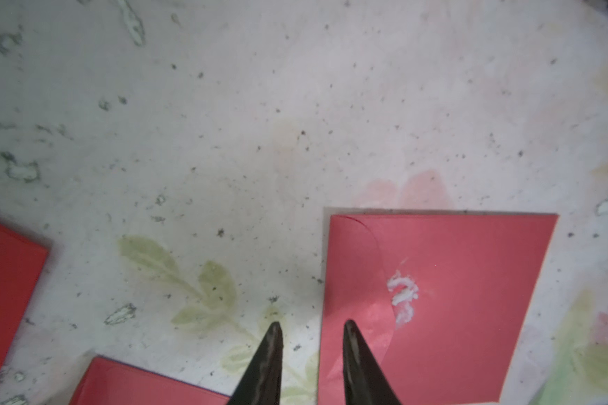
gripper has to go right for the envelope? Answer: yes
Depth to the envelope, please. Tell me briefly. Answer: Roughly 0.117 m.
